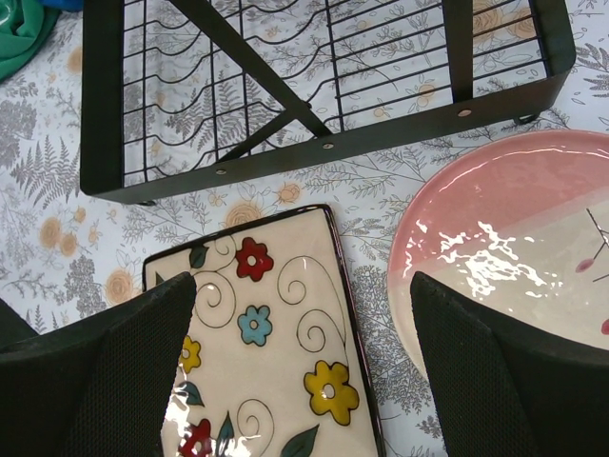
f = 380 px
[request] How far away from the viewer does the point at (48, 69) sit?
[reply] 52.8 centimeters.
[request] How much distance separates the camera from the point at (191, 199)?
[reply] 39.2 centimeters.
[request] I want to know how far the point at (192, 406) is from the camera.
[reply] 34.5 centimeters.
